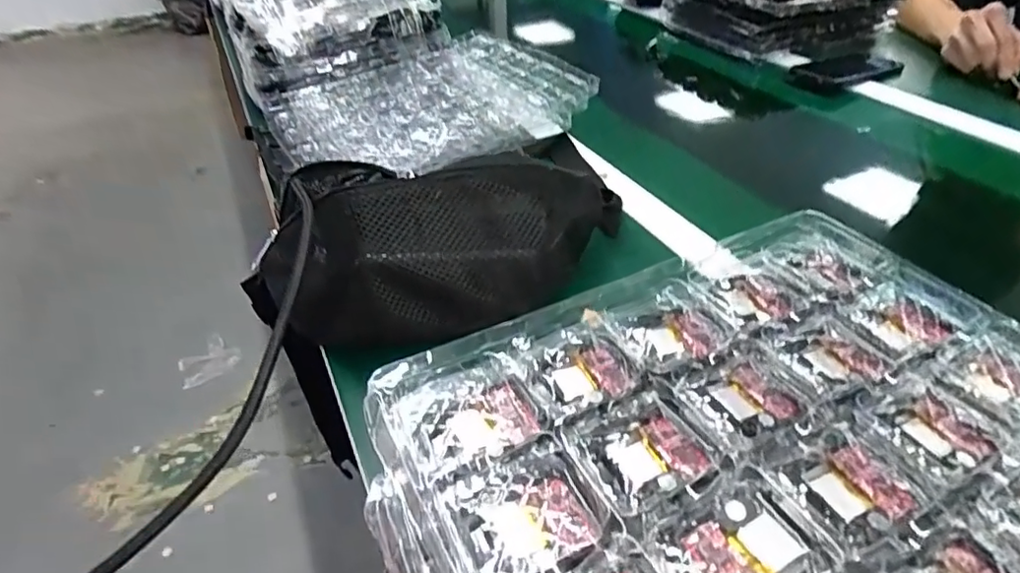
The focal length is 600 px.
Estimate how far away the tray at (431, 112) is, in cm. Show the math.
Edges: (288, 168), (582, 70)
Actual span ≈ 36.7 cm
Span in pixels = √((582 − 288)² + (168 − 70)²) = 310 px
Distance from the camera = focal length × actual span / span in pixels = 600 × 36.7 / 310 = 71.0 cm
